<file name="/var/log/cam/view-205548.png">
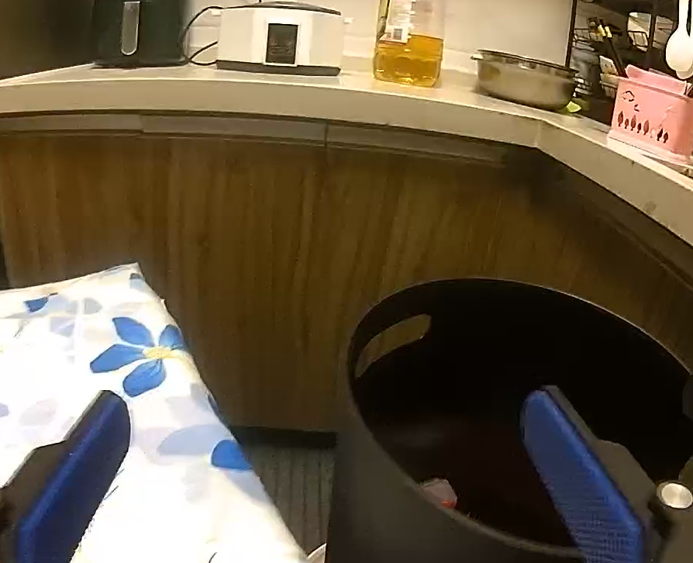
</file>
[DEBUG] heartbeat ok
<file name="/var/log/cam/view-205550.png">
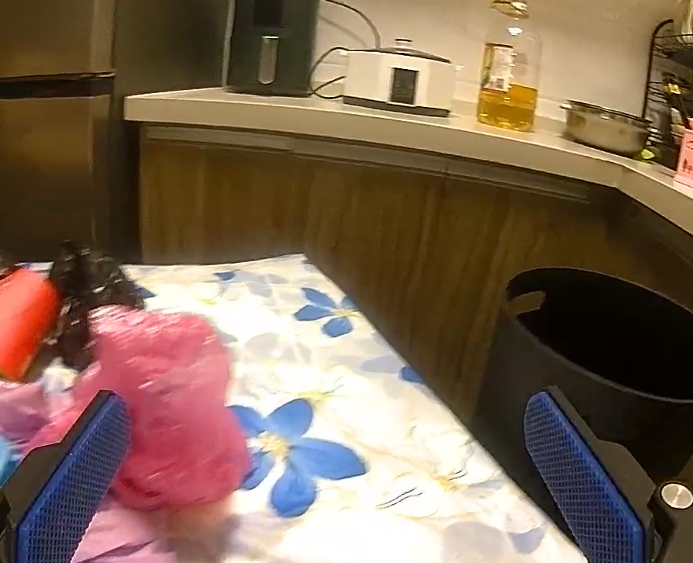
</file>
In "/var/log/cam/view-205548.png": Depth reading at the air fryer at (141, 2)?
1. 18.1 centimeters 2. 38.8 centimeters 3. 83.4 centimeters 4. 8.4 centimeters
3.
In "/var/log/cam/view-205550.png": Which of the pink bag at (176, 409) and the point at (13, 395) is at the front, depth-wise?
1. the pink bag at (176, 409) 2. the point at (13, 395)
1.
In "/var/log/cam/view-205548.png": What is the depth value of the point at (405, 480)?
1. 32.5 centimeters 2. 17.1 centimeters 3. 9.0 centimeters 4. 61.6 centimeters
2.
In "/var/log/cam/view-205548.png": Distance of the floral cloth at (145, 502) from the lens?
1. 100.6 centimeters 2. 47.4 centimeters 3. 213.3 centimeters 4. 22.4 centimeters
4.
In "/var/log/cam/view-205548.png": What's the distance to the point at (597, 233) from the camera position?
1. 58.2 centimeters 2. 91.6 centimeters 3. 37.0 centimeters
1.
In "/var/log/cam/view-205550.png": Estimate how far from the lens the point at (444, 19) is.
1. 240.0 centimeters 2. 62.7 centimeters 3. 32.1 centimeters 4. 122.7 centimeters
4.
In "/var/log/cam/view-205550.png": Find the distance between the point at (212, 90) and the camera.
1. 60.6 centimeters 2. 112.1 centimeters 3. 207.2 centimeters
2.
